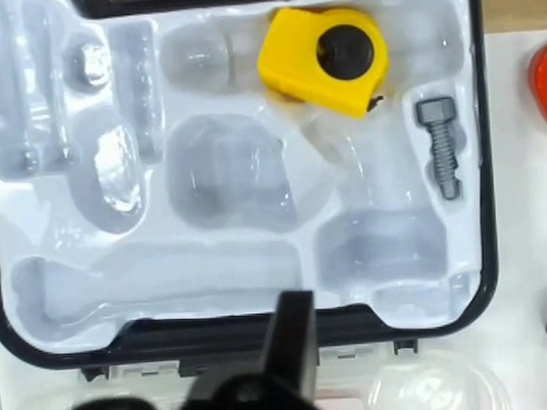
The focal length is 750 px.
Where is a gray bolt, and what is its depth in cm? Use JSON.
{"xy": [438, 113], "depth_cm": 38.3}
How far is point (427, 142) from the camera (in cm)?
38.9
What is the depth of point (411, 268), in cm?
41.8
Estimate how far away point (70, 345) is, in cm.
40.8
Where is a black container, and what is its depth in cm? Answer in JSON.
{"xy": [202, 343], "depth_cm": 41.8}
